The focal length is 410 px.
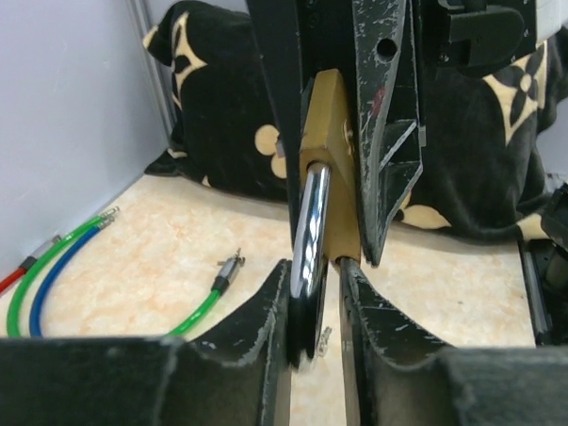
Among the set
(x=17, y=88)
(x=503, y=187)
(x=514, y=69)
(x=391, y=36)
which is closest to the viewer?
(x=391, y=36)

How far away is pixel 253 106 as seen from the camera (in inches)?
25.20

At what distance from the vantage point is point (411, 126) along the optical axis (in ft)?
0.592

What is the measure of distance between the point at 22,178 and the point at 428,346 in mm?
718

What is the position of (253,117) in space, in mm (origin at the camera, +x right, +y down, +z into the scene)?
(-46, -149, 644)

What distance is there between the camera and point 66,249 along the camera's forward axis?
67.5 centimetres

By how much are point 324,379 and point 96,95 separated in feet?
2.076

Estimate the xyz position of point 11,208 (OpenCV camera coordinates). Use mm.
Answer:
(-405, -6, 639)

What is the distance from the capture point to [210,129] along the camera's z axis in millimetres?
707

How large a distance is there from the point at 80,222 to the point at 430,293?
610 mm

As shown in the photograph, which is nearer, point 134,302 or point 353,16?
point 353,16

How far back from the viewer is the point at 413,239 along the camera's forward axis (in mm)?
620

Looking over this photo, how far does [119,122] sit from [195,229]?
297mm

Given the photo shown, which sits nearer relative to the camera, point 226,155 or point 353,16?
point 353,16

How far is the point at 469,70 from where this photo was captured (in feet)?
0.835

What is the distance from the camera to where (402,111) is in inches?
7.10

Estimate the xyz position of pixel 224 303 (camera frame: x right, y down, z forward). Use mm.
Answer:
(-78, 121, 551)

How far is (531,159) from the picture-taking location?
1.968 ft

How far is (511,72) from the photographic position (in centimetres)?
52.3

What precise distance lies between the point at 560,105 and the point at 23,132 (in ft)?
2.853

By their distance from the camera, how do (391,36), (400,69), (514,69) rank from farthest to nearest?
(514,69) > (400,69) > (391,36)

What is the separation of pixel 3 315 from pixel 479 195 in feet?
2.220

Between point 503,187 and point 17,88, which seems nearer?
point 503,187
